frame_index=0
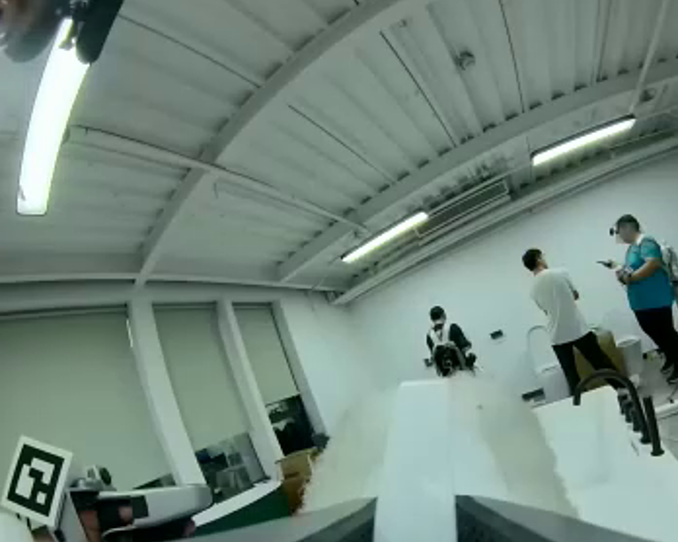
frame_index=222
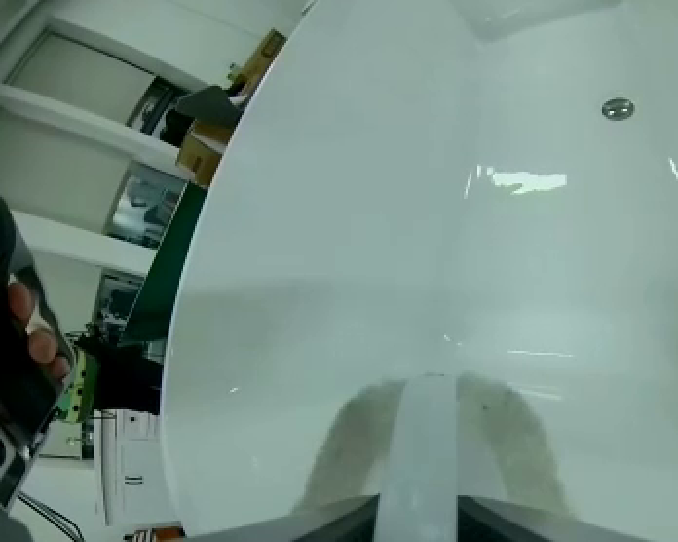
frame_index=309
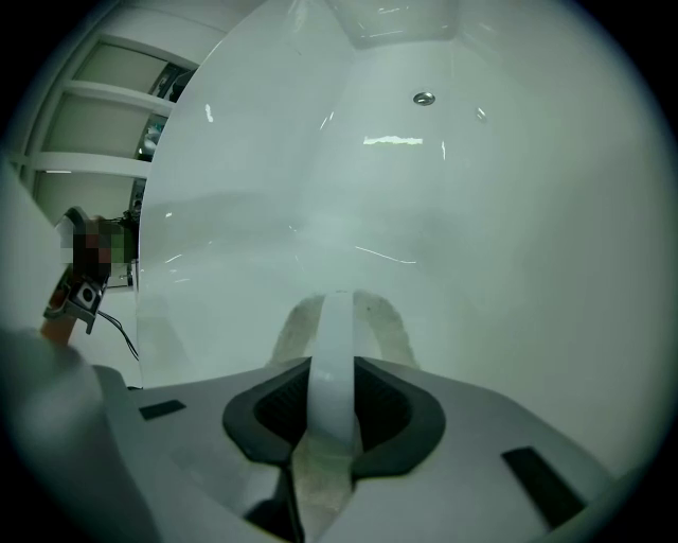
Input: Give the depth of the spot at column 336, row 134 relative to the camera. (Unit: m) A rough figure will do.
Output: approximately 0.4m
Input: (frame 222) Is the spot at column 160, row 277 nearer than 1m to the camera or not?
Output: nope
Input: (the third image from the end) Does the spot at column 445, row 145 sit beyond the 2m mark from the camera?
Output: yep
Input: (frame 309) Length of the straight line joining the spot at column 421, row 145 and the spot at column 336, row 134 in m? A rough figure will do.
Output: approximately 0.3m
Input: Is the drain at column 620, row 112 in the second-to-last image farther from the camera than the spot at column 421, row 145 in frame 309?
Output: yep
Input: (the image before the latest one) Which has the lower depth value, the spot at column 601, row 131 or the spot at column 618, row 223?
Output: the spot at column 618, row 223
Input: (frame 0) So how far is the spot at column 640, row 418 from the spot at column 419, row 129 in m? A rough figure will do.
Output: approximately 2.7m
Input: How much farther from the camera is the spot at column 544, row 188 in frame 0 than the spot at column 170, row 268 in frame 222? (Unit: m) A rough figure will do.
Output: 1.5m
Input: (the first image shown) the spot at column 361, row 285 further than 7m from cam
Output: nope
